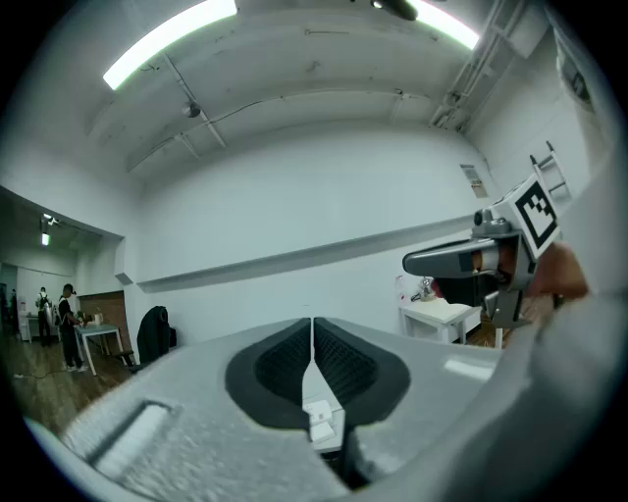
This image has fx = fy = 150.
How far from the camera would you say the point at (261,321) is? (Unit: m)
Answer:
The depth is 1.29 meters.
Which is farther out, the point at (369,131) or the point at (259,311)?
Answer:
Probably the point at (369,131).
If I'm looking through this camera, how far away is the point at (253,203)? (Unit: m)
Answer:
It's about 1.37 meters away.
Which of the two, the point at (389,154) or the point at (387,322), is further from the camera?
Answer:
My answer is the point at (389,154).
